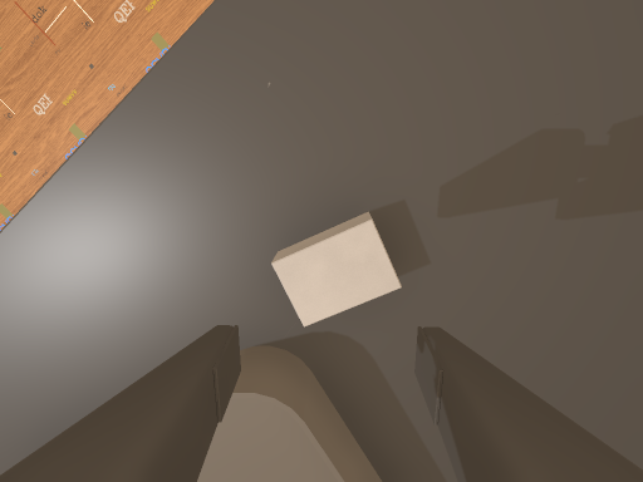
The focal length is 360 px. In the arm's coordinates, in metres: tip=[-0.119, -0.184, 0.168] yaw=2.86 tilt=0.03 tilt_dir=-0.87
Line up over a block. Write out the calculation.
Block: pixel (335, 270)
Going straight down, the gripper lands at: (331, 267)
Error right in the image: about 0.003 m
Error up in the image: about -0.001 m
Image right, in the arm's axes = (cos(yaw), sin(yaw)) = (cos(2.86), sin(2.86)) = (-0.961, 0.278)
Image up, in the arm's axes = (-sin(yaw), cos(yaw)) = (-0.278, -0.961)
Move = error right * image right + error up * image up = 0.003 * (-0.961, 0.278) + (-0.001) * (-0.278, -0.961) = (-0.003, 0.002) m
Goal = tip + move = (-0.119, -0.184) + (-0.003, 0.002) = (-0.122, -0.182) m
Length of the move = sqrt((-0.003)^2 + 0.002^2) = 0.004 m
Lined up before moving (within 0.02 m)? 0.004 < 0.02, so yes
